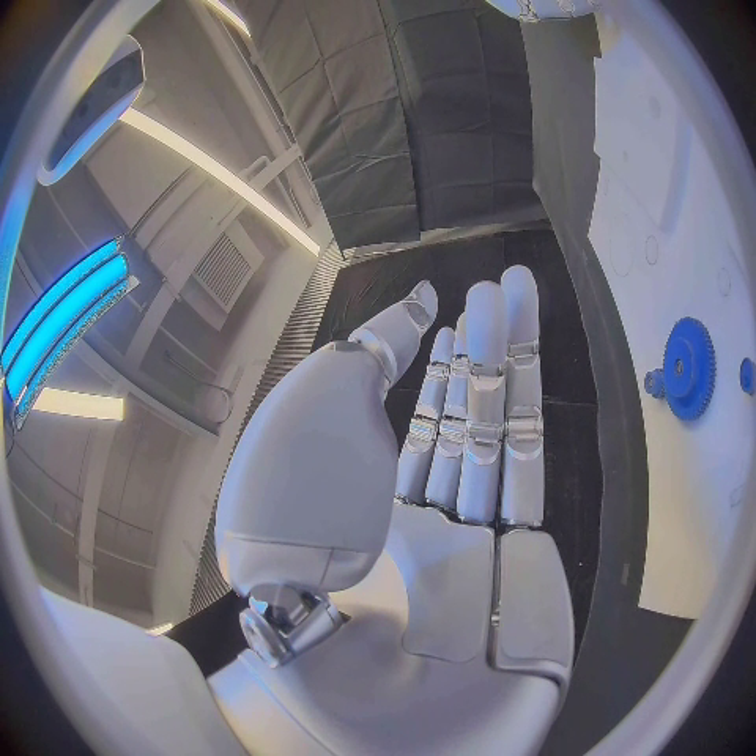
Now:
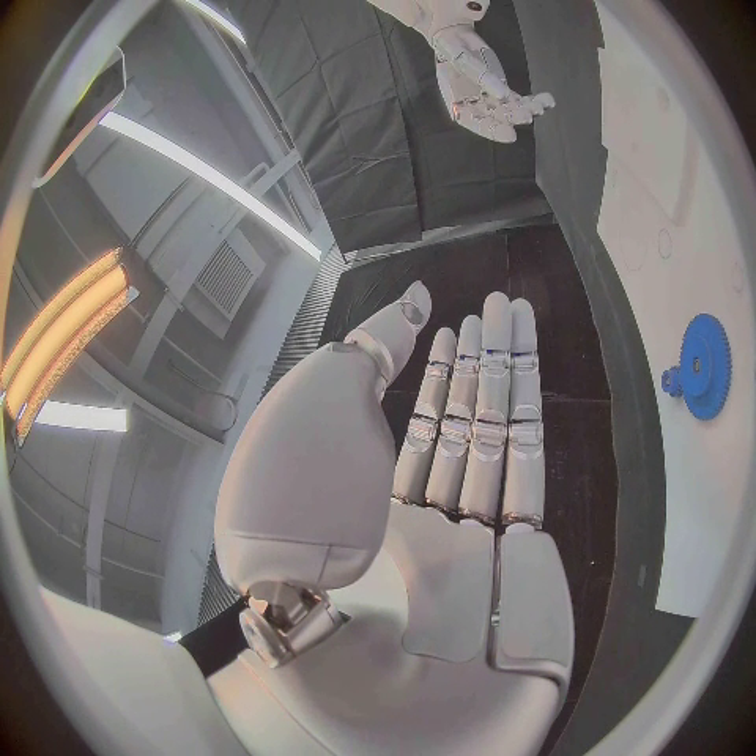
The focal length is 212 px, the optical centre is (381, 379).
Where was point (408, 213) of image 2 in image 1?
[407, 212]
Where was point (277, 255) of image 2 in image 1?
[276, 250]
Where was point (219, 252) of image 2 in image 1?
[218, 244]
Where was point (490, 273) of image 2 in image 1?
[486, 275]
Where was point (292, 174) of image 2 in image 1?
[292, 168]
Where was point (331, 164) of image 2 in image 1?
[332, 161]
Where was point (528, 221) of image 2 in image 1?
[526, 225]
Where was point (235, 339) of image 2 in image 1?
[232, 331]
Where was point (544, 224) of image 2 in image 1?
[539, 229]
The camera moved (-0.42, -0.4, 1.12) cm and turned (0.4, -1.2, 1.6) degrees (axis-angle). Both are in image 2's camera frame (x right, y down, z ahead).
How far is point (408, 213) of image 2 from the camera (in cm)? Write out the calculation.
In image 1: (407, 212)
Lens distortion: too large to triangulate
Depth by eye ≈ 111.2 cm
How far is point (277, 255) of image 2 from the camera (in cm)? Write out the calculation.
In image 1: (276, 250)
Lens distortion: too large to triangulate
Depth by eye ≈ 186.1 cm
